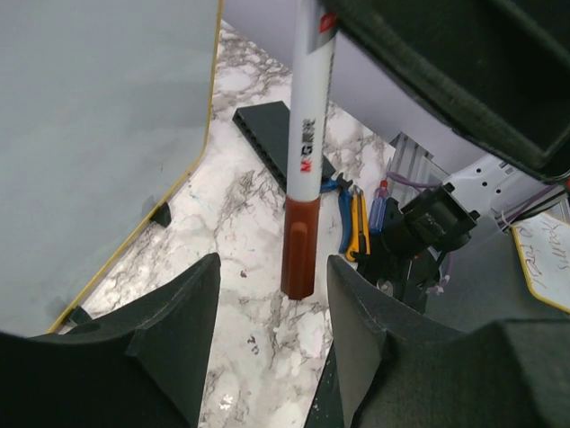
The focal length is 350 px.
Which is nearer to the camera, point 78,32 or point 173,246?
point 78,32

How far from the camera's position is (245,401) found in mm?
358

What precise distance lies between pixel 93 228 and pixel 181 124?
0.460 feet

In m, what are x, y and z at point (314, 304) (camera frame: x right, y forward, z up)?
(0.038, 0.456, -0.117)

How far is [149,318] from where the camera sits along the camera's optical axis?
81 millimetres

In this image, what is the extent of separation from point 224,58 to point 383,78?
1.038 ft

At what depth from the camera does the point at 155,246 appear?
401 millimetres

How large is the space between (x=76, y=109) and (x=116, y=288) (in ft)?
0.67

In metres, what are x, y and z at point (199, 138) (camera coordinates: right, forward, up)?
(-0.107, 0.441, 0.095)

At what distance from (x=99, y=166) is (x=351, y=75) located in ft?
1.94

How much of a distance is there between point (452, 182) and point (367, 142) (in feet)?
0.93

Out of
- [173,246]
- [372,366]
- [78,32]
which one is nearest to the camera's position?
[372,366]

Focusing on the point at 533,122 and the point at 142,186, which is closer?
the point at 533,122

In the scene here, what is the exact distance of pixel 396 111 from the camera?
2.443 ft

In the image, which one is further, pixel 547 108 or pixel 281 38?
pixel 281 38

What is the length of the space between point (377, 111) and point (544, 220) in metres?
0.47

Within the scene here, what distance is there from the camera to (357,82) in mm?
731

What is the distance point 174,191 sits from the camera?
45.3 centimetres

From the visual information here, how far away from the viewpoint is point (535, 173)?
98 mm

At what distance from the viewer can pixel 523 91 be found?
0.09 meters

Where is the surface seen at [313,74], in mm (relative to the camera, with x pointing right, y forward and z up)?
(7, 88, 35)

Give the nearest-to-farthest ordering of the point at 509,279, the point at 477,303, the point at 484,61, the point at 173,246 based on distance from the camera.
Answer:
the point at 484,61
the point at 173,246
the point at 477,303
the point at 509,279

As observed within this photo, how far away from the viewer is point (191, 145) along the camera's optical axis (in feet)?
1.40
